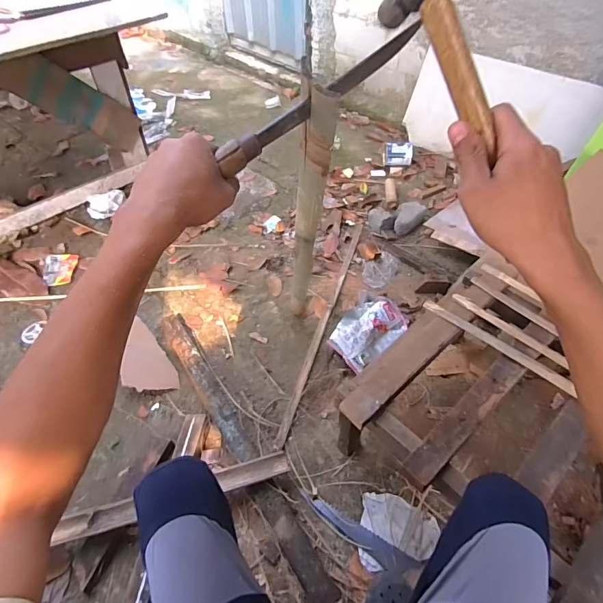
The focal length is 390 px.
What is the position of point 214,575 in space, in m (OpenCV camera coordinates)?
(-0.118, 0.373, 0.536)

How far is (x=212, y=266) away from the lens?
1.586 m

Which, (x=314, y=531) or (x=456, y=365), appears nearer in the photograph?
(x=314, y=531)

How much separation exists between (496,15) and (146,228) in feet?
6.544

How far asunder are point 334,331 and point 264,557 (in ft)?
2.125

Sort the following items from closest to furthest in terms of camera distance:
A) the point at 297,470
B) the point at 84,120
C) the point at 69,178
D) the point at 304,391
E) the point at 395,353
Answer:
the point at 395,353, the point at 297,470, the point at 304,391, the point at 84,120, the point at 69,178

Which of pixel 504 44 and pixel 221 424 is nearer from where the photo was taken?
pixel 221 424

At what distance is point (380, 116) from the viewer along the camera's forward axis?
2.346 meters

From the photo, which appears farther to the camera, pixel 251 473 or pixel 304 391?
pixel 304 391

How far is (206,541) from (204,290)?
1.054 metres

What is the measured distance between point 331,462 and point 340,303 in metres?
0.568

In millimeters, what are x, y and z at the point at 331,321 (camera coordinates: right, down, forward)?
(107, 71, 1386)

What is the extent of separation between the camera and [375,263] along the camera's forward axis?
5.143 ft

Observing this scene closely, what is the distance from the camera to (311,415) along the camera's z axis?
46.19 inches

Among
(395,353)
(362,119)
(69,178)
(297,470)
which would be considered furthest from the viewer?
(362,119)

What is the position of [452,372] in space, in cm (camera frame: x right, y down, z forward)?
(47.7, 22.5, 124.2)

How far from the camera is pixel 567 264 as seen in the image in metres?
0.274

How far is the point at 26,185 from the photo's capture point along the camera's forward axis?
2.020 meters

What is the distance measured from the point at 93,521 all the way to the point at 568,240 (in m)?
1.106

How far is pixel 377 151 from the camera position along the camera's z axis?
214.8 cm

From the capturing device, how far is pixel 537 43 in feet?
5.323

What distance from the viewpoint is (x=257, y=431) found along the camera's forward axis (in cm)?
114.8

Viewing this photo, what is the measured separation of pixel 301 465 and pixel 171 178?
3.040ft
